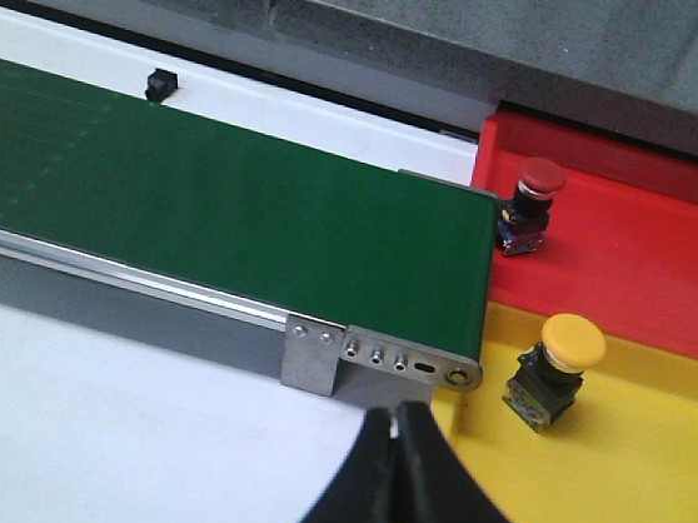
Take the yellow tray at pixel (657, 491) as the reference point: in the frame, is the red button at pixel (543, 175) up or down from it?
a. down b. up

b. up

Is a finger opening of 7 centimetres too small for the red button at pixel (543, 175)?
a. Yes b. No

b. No

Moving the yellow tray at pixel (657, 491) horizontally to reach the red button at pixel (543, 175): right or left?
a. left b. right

a. left

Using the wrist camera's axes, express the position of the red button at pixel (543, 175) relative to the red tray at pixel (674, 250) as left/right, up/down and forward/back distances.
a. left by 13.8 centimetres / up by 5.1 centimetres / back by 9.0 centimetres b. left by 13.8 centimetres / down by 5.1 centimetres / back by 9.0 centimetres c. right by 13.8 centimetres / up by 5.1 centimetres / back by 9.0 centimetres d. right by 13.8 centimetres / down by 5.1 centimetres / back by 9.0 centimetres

a. left by 13.8 centimetres / up by 5.1 centimetres / back by 9.0 centimetres

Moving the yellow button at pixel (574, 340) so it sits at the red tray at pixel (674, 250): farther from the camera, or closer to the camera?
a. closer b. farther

b. farther

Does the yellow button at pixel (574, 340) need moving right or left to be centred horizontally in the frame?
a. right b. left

b. left

